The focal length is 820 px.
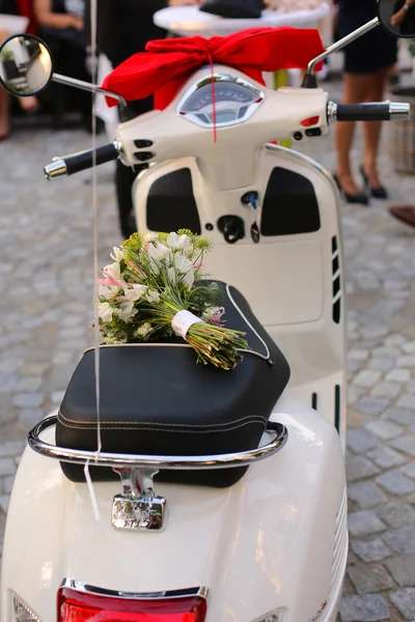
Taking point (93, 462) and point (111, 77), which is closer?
point (93, 462)

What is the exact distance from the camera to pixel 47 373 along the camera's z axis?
3.67m

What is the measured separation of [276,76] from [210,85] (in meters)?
1.83

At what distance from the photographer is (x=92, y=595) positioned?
1350 millimetres

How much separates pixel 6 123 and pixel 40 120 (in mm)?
664

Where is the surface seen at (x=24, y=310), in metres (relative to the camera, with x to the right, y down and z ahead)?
(-0.96, 0.00, 4.31)

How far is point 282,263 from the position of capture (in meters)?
2.52

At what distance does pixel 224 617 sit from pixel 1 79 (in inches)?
58.4

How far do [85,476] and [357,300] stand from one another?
291cm

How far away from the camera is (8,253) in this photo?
5051 millimetres

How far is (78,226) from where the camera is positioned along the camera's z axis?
545 cm

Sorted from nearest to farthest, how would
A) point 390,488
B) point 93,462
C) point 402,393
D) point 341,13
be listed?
point 93,462 < point 390,488 < point 402,393 < point 341,13

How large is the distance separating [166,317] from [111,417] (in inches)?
11.7

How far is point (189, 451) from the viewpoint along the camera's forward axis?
4.59 feet

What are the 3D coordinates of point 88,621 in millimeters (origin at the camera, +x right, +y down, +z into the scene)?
(-193, 506, 1334)

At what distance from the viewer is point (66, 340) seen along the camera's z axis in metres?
3.96

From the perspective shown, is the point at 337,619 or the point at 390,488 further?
the point at 390,488

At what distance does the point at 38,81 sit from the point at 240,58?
53 cm

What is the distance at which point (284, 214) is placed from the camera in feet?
8.13

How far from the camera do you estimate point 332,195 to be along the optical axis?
249 cm

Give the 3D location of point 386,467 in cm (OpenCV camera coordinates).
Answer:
(62, 54, 286)

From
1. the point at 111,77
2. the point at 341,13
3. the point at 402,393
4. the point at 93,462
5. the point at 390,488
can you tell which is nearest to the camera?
the point at 93,462
